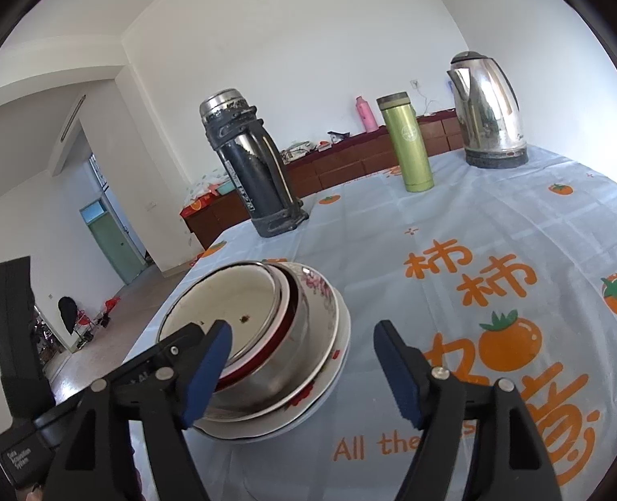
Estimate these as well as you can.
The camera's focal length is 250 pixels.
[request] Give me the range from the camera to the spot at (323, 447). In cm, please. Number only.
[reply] 12.9
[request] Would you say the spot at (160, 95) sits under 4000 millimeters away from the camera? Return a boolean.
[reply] true
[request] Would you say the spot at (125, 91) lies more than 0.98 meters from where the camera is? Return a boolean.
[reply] true
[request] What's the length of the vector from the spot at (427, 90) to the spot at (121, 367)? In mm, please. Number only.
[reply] 2740
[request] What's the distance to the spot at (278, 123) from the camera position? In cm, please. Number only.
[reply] 230.4
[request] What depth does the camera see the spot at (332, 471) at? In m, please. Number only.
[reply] 0.110
